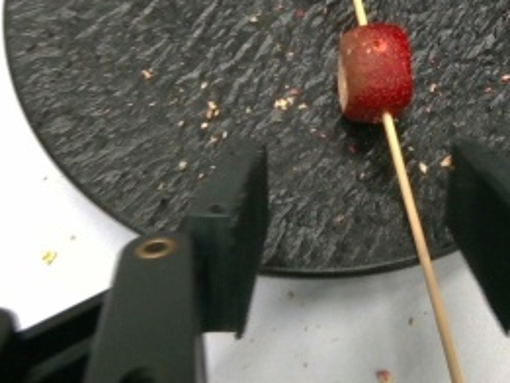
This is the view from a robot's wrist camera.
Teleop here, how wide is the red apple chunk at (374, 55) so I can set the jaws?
I'd put it at 2.0 cm.
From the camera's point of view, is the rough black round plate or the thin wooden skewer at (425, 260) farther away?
The rough black round plate, it's more distant.
